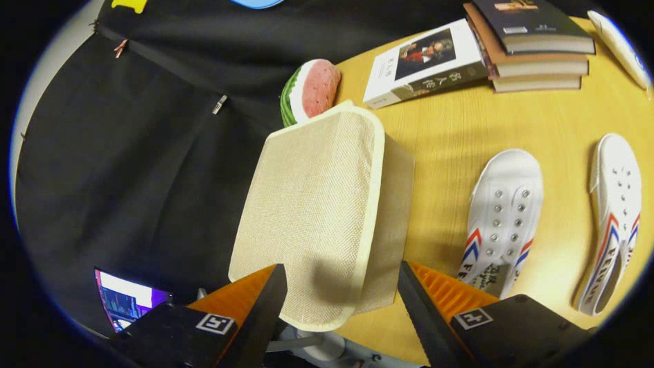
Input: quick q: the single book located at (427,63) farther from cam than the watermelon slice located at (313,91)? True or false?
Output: false
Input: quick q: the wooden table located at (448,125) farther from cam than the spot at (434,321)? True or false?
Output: true
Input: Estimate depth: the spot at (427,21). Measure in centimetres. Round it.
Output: 48 cm
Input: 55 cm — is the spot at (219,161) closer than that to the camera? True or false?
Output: false
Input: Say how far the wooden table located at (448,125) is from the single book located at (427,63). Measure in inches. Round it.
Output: 6 in
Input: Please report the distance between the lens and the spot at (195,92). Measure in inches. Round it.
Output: 36 in
